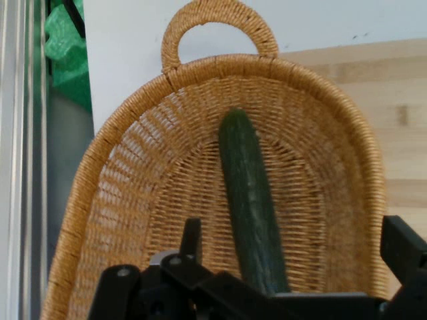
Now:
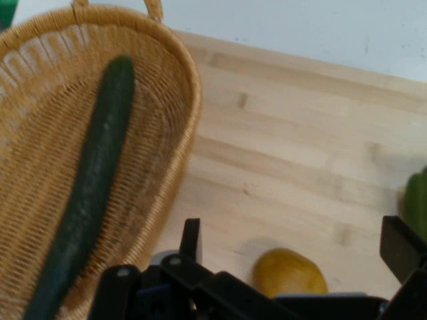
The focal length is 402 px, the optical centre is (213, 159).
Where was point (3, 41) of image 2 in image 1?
[103, 138]
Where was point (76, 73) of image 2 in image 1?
[185, 144]
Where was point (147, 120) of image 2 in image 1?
[289, 177]
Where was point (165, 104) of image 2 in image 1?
[304, 151]
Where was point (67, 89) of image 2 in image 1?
[182, 165]
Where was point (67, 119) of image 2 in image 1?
[195, 201]
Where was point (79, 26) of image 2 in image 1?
[177, 92]
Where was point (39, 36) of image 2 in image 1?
[138, 119]
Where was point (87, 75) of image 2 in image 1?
[197, 142]
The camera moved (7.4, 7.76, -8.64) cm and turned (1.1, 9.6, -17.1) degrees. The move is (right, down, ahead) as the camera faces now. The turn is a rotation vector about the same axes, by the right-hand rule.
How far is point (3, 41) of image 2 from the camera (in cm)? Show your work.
In image 1: (103, 138)
Lens distortion: small
With the camera's turn undone = (103, 138) rotated by (-1.1, -9.6, 17.1) degrees = (39, 101)
Parallax in y = 101 - 41 = 60 px
Pixels from centre = 101 - 159 = -58 px
Depth = (focal length × move down - pixels from centre × move ahead) / parallax = (402 × 7.76 - (-58) × (-8.64)) / 60 = (3119.52 - 501.12) / 60 = 2618.4 / 60 = 43.6 cm
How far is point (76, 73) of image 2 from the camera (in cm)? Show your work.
In image 1: (185, 144)
Lens distortion: small
With the camera's turn undone = (185, 144) rotated by (-1.1, -9.6, 17.1) degrees = (122, 133)
Parallax in y = 133 - 73 = 60 px
Pixels from centre = 133 - 159 = -26 px
Depth = (focal length × move down - pixels from centre × move ahead) / parallax = (402 × 7.76 - (-26) × (-8.64)) / 60 = (3119.52 - 224.64) / 60 = 2894.88 / 60 = 48.2 cm
